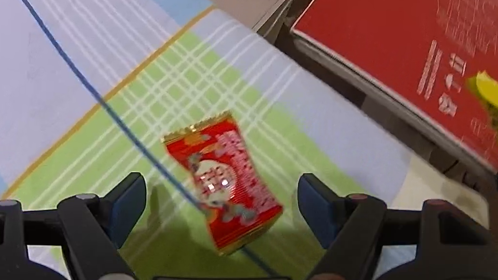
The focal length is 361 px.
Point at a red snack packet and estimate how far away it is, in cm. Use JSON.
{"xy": [229, 186], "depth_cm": 17.4}
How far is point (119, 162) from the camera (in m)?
0.184
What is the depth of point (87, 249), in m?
0.071
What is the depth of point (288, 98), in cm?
21.5
